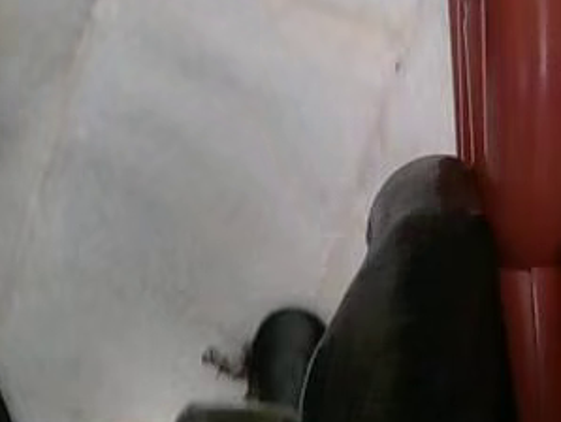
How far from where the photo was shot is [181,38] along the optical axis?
0.66 metres

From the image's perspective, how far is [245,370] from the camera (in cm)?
64.4

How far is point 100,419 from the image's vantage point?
0.66m

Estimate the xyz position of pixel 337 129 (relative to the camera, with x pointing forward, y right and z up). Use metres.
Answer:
(0.642, 0.050, 0.069)

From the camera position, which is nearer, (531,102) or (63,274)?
(531,102)

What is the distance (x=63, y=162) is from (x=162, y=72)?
0.11 meters

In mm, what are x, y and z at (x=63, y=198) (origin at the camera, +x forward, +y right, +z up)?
(667, -178, 10)

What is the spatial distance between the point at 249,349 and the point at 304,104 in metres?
0.21

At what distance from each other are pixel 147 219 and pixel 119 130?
7.8cm

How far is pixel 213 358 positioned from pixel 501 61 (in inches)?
23.74

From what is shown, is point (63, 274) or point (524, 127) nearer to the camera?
point (524, 127)

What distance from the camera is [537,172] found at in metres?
0.07

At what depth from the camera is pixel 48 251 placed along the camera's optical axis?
2.189 ft

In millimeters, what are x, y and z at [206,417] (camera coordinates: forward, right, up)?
(303, -28, -80)

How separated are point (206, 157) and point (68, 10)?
0.17m

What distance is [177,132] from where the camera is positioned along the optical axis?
0.66 meters

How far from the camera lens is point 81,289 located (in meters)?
0.66

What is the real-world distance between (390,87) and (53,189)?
295 mm

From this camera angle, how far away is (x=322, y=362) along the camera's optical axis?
0.205ft

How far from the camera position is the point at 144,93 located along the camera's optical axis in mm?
662
